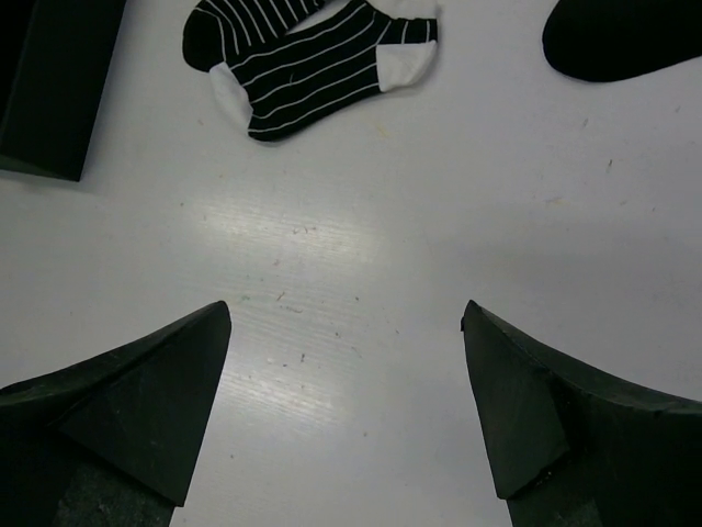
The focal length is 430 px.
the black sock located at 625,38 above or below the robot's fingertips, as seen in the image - Above
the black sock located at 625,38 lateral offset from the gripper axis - Right 0.200m
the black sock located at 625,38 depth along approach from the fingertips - 0.248m
